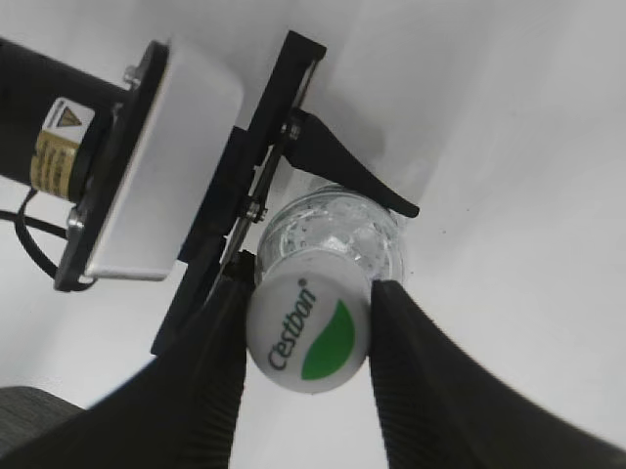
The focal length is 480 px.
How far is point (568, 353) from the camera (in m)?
0.275
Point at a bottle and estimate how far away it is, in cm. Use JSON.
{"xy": [296, 310], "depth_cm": 11.0}
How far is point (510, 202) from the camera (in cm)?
26.3
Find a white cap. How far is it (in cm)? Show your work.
Position in the image: (307, 327)
Opposite edges: (308, 250), (308, 392)
Size in the image = 392 - 250 = 142 px
True size ≈ 3.3 cm
Distance from the camera = focal length · true size / size in the image = 480 · 3.3 / 142 = 11.2 cm
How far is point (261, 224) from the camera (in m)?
0.285
